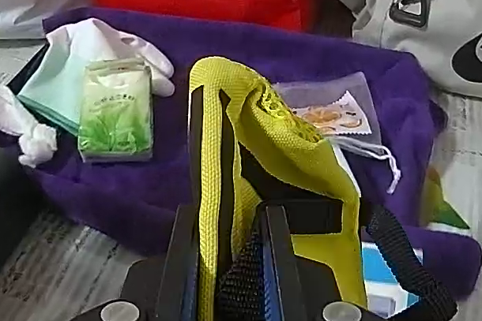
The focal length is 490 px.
(1) gripper aperture needed for the green tissue pack at (117, 124)? (in centimetres) Digits only.
Solution: 5.4
(2) In this picture, how far from the camera is the green tissue pack at (117, 124)? (in centimetres) Digits only.
Solution: 35.0
